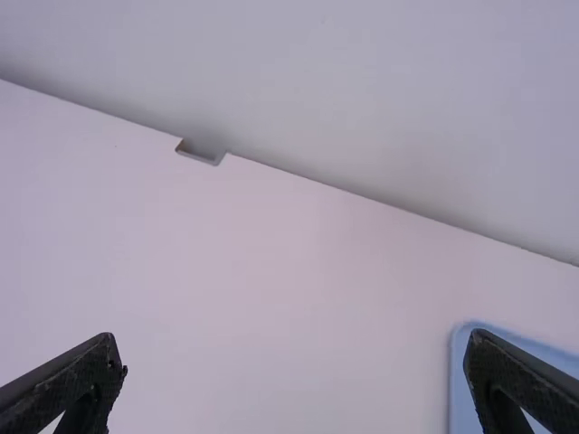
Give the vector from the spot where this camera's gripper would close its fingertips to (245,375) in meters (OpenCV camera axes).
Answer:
(-0.043, 0.109, 0.235)

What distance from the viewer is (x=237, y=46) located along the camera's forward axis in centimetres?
40.7

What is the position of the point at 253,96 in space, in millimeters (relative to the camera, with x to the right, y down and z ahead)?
(-47, -159, 451)

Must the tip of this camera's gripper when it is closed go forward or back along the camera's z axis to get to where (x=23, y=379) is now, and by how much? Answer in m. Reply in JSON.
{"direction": "back", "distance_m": 0.027}

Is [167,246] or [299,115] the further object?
[299,115]

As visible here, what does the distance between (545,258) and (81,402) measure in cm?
56.4

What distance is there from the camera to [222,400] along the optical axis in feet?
1.03

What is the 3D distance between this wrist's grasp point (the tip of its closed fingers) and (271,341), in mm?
273

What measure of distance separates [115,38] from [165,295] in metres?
0.33

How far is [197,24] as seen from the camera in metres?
0.40

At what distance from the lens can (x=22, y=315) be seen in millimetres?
329

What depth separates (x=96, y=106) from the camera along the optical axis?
0.54 metres

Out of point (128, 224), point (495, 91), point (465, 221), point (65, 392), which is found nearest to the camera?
point (65, 392)

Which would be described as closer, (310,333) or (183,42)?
(310,333)

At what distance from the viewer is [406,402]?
33.9 cm

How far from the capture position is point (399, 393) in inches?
13.50

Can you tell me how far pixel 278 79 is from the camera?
1.387ft

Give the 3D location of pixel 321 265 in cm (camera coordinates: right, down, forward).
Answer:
(3.6, 5.2, 41.6)

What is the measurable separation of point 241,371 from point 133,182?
0.27 metres

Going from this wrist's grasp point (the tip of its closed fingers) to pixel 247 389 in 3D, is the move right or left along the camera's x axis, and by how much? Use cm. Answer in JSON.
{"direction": "left", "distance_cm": 4.0}

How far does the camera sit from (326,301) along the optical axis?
1.277 ft

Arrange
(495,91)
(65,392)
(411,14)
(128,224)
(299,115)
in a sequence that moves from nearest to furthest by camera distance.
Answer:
1. (65,392)
2. (411,14)
3. (495,91)
4. (128,224)
5. (299,115)

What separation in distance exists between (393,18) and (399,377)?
0.35 metres

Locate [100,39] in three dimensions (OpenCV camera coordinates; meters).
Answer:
(-0.244, -0.234, 0.452)

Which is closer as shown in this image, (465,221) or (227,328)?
(227,328)

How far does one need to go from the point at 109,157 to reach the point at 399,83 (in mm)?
370

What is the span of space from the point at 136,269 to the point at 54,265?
81 millimetres
